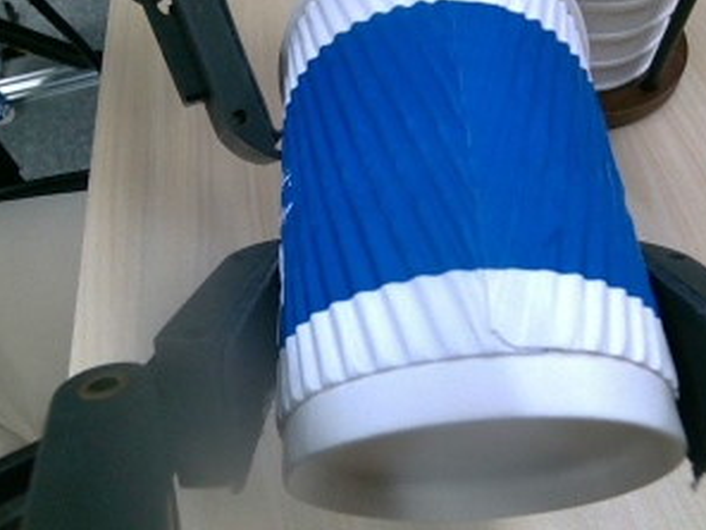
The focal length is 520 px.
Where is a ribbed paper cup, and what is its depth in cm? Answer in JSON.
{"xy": [478, 373], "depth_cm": 5.9}
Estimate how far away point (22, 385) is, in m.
0.309
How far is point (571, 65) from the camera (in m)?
0.088
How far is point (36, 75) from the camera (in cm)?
132.9
